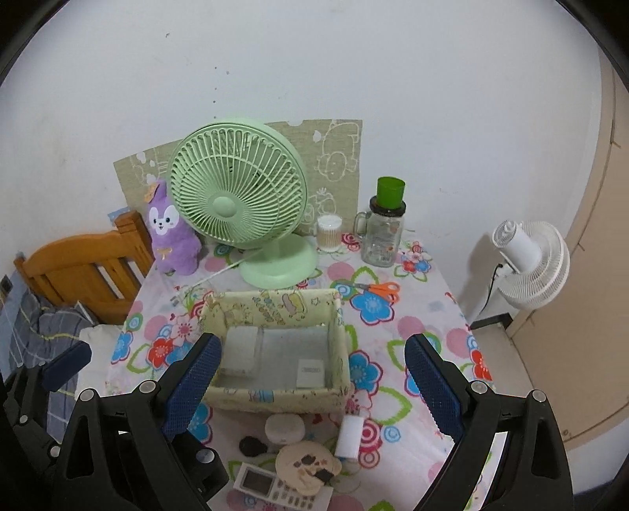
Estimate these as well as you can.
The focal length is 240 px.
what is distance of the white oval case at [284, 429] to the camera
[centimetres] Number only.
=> 26.6
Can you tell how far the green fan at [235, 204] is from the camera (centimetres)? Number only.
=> 30.4
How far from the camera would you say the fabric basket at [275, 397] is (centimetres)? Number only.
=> 23.3
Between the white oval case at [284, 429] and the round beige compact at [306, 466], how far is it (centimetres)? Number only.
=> 6.1
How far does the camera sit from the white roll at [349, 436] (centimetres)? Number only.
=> 23.9
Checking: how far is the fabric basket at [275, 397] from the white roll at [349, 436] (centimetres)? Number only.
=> 10.5
